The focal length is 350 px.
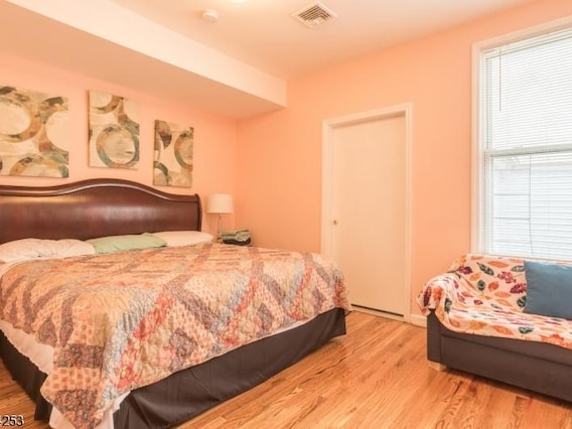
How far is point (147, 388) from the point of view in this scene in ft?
5.35

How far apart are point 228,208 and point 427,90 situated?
2.55 m

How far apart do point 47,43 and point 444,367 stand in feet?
12.5

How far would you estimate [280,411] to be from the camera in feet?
6.17

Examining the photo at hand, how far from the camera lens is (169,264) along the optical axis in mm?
2450

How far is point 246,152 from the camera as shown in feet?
15.7

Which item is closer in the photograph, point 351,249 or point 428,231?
point 428,231

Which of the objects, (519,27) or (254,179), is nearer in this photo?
(519,27)

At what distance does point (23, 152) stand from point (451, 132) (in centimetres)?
369

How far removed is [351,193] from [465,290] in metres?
1.58

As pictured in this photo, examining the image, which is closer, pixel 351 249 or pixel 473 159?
pixel 473 159

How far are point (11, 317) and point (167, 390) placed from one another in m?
1.15

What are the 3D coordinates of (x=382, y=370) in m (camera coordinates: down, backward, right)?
(1.06, -2.35, 0.65)

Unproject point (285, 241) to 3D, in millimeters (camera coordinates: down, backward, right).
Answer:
(335, -4368, -4)

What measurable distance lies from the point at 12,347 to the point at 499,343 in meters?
2.98

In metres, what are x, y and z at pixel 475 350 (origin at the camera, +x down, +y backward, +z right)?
(0.86, -2.18, 1.20)

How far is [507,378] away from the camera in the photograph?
2070 mm

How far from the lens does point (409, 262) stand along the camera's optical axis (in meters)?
3.29

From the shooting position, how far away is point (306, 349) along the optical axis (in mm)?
2553

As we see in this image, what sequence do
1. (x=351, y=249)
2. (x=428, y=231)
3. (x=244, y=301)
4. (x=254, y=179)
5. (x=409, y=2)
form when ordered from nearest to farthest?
(x=244, y=301) → (x=409, y=2) → (x=428, y=231) → (x=351, y=249) → (x=254, y=179)

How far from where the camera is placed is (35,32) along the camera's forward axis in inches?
101

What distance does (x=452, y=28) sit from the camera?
3.01m

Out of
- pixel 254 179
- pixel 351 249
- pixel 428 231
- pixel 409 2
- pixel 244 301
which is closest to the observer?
pixel 244 301
